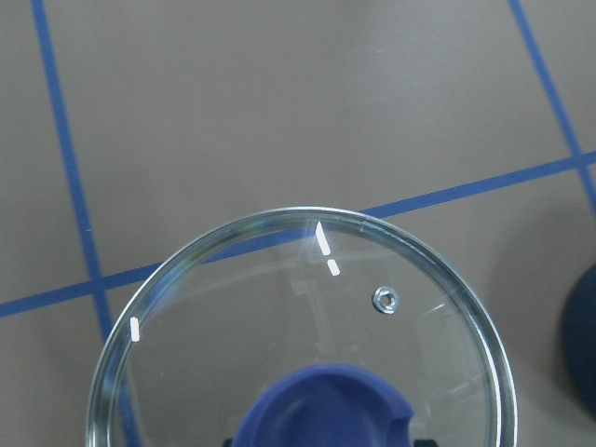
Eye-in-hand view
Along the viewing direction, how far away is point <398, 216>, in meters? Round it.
~0.35 m
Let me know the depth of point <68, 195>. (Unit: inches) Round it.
~13 in
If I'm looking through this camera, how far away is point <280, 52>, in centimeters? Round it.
~36 cm
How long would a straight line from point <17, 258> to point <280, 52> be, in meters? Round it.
~0.26 m
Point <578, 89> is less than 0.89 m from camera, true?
yep
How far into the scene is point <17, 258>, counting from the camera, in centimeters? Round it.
~33 cm
